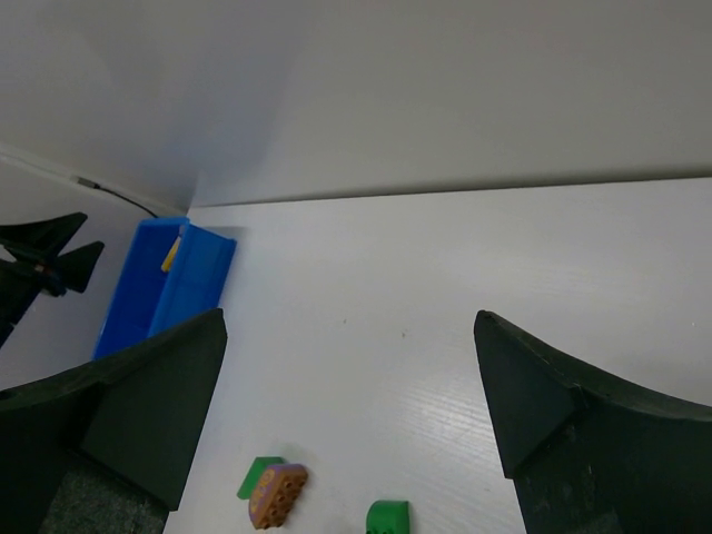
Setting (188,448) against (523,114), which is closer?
(188,448)

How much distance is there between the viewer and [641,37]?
0.200m

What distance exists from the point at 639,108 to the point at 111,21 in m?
0.342

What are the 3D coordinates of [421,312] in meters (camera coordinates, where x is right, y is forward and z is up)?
(0.052, 0.412, -0.045)

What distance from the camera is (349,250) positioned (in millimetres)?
504

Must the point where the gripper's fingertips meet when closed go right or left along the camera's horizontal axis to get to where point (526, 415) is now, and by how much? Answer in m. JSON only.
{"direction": "right", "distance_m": 0.043}

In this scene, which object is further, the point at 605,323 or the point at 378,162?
the point at 378,162

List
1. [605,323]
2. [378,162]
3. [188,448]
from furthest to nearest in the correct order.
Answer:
[378,162], [605,323], [188,448]

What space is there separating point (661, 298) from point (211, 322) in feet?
0.939

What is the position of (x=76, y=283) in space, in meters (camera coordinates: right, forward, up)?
(-0.420, 0.627, -0.028)

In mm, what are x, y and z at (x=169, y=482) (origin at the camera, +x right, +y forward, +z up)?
(-49, 108, -54)

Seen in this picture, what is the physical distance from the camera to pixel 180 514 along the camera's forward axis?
0.565 meters

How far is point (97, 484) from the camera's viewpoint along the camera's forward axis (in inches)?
3.14

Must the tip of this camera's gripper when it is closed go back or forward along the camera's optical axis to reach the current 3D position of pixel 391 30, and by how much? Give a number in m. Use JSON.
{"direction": "forward", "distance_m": 0.089}

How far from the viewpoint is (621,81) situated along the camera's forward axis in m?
0.231

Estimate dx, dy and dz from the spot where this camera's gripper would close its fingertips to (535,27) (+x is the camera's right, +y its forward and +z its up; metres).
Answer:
(0.088, 0.061, 0.134)

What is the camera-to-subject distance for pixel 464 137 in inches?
13.13

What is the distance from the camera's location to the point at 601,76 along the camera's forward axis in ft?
0.758

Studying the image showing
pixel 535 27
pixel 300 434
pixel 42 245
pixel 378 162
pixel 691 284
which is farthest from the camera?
pixel 42 245

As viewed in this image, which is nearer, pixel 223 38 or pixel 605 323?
pixel 223 38

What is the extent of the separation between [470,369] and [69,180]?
0.759 metres

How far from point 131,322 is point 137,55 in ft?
1.752

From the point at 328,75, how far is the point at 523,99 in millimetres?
128

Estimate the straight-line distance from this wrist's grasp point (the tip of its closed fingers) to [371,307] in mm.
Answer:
308

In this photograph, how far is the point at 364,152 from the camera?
0.409 m

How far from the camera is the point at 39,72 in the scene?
0.405 m
